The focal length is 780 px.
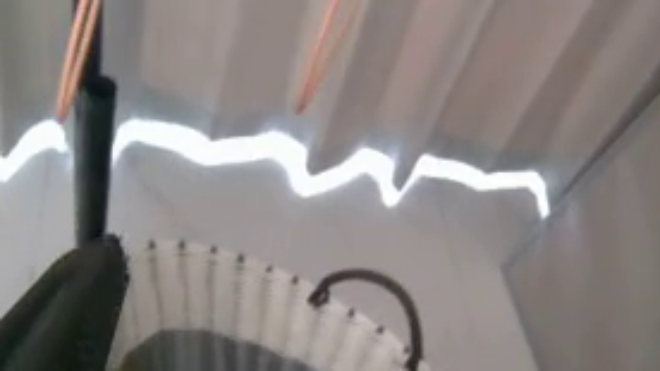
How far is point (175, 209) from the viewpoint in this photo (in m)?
1.479

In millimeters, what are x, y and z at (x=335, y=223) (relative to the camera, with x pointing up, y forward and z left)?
(-79, 1562, -13)

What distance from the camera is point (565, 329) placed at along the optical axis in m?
1.409

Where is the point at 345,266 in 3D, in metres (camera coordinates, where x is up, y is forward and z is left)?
(-0.158, 1.492, -0.031)

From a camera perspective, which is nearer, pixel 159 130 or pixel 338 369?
pixel 338 369

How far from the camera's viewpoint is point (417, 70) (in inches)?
59.49

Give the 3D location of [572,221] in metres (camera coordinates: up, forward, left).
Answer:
(-0.069, 1.454, -0.459)

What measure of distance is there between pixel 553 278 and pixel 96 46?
3.569 feet

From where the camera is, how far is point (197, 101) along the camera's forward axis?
1.534 metres

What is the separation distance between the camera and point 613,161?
139.8cm

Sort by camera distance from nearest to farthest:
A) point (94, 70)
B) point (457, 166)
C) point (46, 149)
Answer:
point (94, 70)
point (46, 149)
point (457, 166)

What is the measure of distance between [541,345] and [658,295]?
0.288m

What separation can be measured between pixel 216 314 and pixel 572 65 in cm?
93.2

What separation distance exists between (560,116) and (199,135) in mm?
746

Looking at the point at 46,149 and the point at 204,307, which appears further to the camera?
the point at 46,149

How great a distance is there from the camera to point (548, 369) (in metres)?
1.420

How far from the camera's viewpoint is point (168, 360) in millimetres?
989

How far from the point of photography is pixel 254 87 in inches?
59.71

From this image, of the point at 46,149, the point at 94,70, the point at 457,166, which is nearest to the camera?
the point at 94,70

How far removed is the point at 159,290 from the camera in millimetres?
925

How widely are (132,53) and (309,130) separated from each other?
0.383 meters

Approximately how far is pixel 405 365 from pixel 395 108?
81.7 centimetres

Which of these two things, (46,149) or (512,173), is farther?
(512,173)
